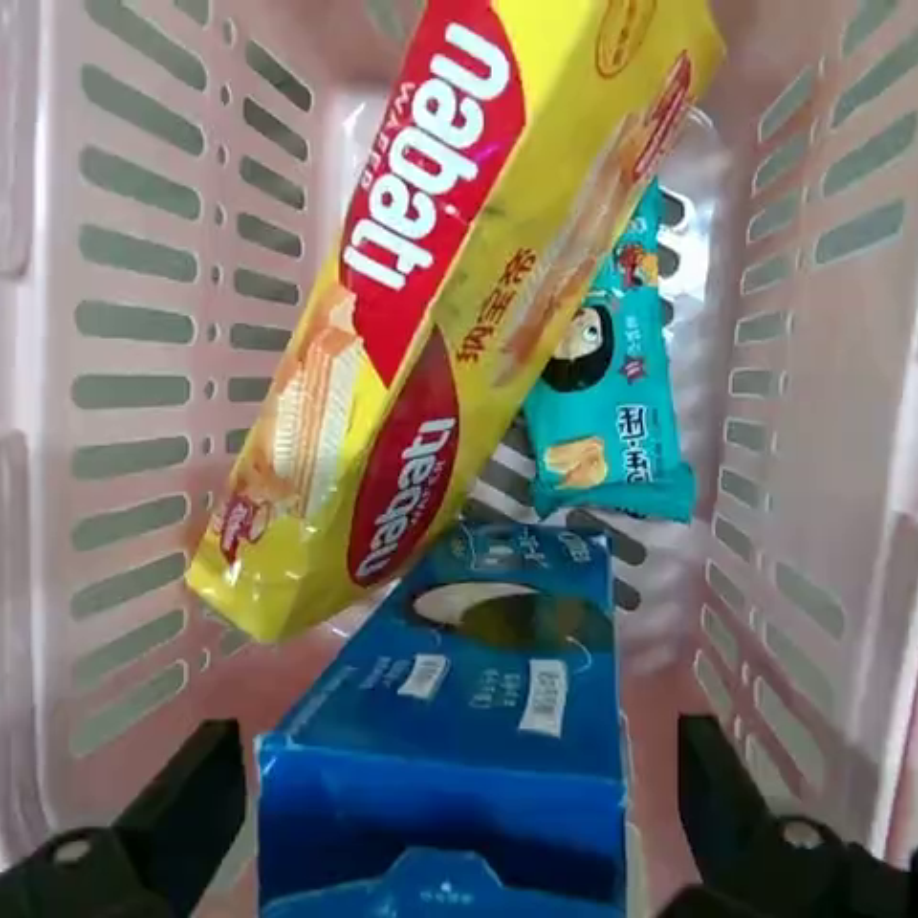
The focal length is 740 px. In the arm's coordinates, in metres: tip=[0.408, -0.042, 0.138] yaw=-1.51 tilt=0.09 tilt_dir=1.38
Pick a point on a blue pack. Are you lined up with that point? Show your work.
Blue pack: pixel (450, 765)
Where the gripper would land: (466, 721)
Error right in the picture ≈ 0.004 m
Error up in the picture ≈ 0.012 m (measured in the arm's xy plane; from this camera angle, the point appears below the landing spot)
Picture right, in the arm's axes = (cos(yaw), sin(yaw)) = (cos(-1.51), sin(-1.51)) = (0.061, -0.998)
Picture up, in the arm's axes = (-sin(yaw), cos(yaw)) = (0.998, 0.061)
Move = error right · picture right + error up · picture up = 0.004 · (0.061, -0.998) + 0.012 · (0.998, 0.061) = (0.012, -0.003) m
New position = tip + move = (0.408, -0.042) + (0.012, -0.003) = (0.420, -0.045) m
Distance to move = √(0.012² + (-0.003)²) = 0.012 m
Lined up (within 0.02 m)? 0.012 < 0.02, so yes
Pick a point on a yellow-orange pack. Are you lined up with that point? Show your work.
Yellow-orange pack: pixel (450, 285)
Where the gripper would land: (466, 721)
Error right in the picture ≈ -0.006 m
Error up in the picture ≈ 0.094 m
Picture right, in the arm's axes = (cos(yaw), sin(yaw)) = (cos(-1.51), sin(-1.51)) = (0.061, -0.998)
Picture up, in the arm's axes = (-sin(yaw), cos(yaw)) = (0.998, 0.061)
Move = error right · picture right + error up · picture up = -0.006 · (0.061, -0.998) + 0.094 · (0.998, 0.061) = (0.093, 0.012) m
New position = tip + move = (0.408, -0.042) + (0.093, 0.012) = (0.501, -0.030) m
Distance to move = √(0.093² + 0.012²) = 0.094 m
Lined up (within 0.02 m)? 0.094 ≥ 0.02, so no
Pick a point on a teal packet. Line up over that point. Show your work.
Teal packet: pixel (607, 393)
Where the gripper would land: (466, 721)
Error right in the picture ≈ 0.032 m
Error up in the picture ≈ 0.069 m
Picture right, in the arm's axes = (cos(yaw), sin(yaw)) = (cos(-1.51), sin(-1.51)) = (0.061, -0.998)
Picture up, in the arm's axes = (-sin(yaw), cos(yaw)) = (0.998, 0.061)
Move = error right · picture right + error up · picture up = 0.032 · (0.061, -0.998) + 0.069 · (0.998, 0.061) = (0.071, -0.028) m
New position = tip + move = (0.408, -0.042) + (0.071, -0.028) = (0.479, -0.070) m
Distance to move = √(0.071² + (-0.028)²) = 0.076 m
Lined up already (within 0.02 m)? 0.076 ≥ 0.02, so no
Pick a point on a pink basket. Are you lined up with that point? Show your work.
Pink basket: pixel (27, 285)
Where the gripper would land: (466, 721)
Error right in the picture ≈ -0.089 m
Error up in the picture ≈ 0.092 m
Picture right, in the arm's axes = (cos(yaw), sin(yaw)) = (cos(-1.51), sin(-1.51)) = (0.061, -0.998)
Picture up, in the arm's axes = (-sin(yaw), cos(yaw)) = (0.998, 0.061)
Move = error right · picture right + error up · picture up = -0.089 · (0.061, -0.998) + 0.092 · (0.998, 0.061) = (0.086, 0.094) m
New position = tip + move = (0.408, -0.042) + (0.086, 0.094) = (0.494, 0.052) m
Distance to move = √(0.086² + 0.094²) = 0.127 m
Lined up (within 0.02 m)? 0.127 ≥ 0.02, so no
